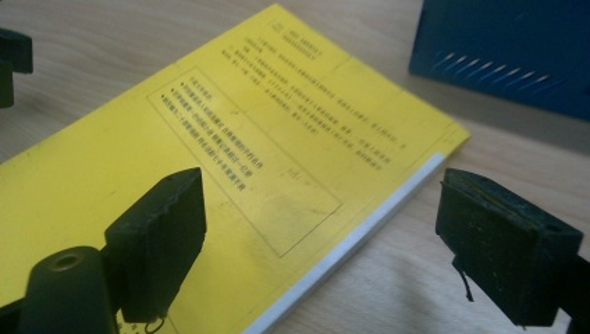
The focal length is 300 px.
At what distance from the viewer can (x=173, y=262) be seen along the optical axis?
70mm

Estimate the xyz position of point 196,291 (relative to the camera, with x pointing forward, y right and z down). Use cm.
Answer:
(11.0, -3.6, 4.6)

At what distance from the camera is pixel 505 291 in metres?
0.067

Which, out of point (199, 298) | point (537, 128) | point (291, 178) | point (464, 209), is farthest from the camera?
point (537, 128)

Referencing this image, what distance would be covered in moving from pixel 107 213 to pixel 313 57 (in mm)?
131

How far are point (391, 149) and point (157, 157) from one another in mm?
111

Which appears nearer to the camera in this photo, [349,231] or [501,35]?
[349,231]

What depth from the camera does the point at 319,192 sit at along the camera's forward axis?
0.422 feet

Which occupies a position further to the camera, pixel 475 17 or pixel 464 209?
pixel 475 17

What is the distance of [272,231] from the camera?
0.121 meters

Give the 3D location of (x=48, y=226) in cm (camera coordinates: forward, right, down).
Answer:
(13.1, -10.7, 2.6)

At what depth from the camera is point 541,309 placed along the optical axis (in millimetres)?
63

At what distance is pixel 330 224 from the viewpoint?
120 mm

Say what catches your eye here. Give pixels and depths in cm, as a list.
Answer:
- book (230,139): 14.8 cm

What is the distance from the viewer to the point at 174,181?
79mm

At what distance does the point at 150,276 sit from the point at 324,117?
0.111 meters

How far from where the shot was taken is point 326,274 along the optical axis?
114 mm

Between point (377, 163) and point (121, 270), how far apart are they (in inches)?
4.15
